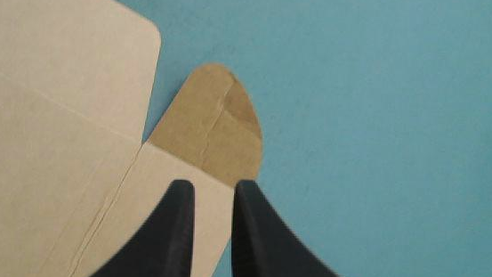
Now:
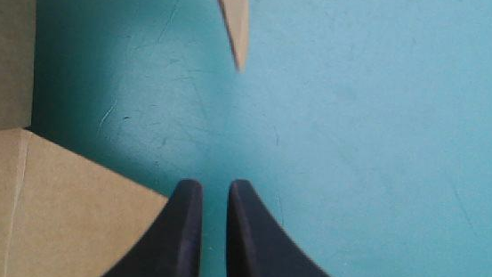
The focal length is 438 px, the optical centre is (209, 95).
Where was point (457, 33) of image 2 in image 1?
[336, 189]
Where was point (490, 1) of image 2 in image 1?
[363, 169]
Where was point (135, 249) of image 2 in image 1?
on the gripper
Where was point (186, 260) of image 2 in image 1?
on the gripper
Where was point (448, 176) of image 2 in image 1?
out of view
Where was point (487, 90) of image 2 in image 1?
[349, 237]
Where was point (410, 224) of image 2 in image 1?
out of view
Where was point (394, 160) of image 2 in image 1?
out of view
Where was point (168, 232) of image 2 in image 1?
on the gripper
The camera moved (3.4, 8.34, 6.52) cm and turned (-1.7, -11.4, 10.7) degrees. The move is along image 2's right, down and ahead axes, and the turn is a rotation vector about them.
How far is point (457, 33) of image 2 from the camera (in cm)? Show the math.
In image 1: (336, 189)
Lens distortion: small
With the camera's turn undone = (336, 189) rotated by (1.7, 11.4, -10.7) degrees = (452, 147)
Parallax in y = 147 - 33 = 114 px
Pixels from centre = 147 - 95 = 52 px
Depth = (focal length · move down - pixels from centre · move ahead) / parallax = (438 · 8.34 - 52 · 6.52) / 114 = (3652.92 - 339.04) / 114 = 3313.88 / 114 = 29.1 cm
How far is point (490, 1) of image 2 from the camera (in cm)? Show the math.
In image 1: (363, 169)
Lens distortion: small
With the camera's turn undone = (363, 169) rotated by (1.7, 11.4, -10.7) degrees = (480, 121)
Parallax in y = 121 - 1 = 120 px
Pixels from centre = 121 - 95 = 26 px
Depth = (focal length · move down - pixels from centre · move ahead) / parallax = (438 · 8.34 - 26 · 6.52) / 120 = (3652.92 - 169.52) / 120 = 3483.4 / 120 = 29.0 cm
